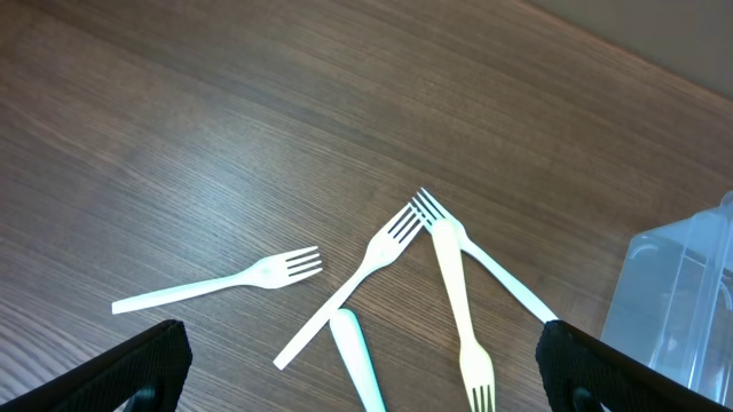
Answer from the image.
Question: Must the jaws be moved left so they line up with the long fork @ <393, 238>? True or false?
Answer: false

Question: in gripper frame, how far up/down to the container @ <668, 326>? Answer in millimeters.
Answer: 120mm down

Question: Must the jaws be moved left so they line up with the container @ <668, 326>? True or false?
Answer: false

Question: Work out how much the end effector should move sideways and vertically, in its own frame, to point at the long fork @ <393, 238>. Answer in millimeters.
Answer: 23mm right and 97mm down

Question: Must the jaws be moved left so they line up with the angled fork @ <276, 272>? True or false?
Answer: true

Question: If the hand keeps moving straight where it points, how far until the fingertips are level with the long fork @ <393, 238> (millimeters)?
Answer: 211mm

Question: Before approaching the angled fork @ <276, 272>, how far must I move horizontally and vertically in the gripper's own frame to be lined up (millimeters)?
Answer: 75mm left and 113mm down

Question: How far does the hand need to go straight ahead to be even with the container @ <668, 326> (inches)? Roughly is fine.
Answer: 5in

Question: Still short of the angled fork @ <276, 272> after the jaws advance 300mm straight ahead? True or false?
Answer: false

